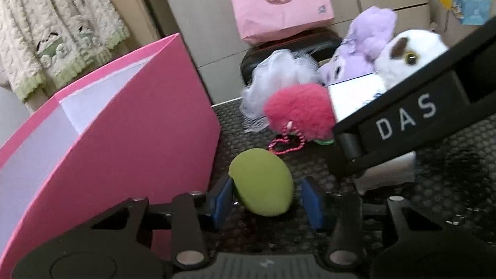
Is the pink box @ (136, 128) neither right of the centre nor in the exact middle of the photo? Answer in JSON.

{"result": "yes"}

To drag the pink box @ (136, 128) toward the middle of the image, which side of it do you hold, left or right? Answer in JSON.

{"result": "right"}

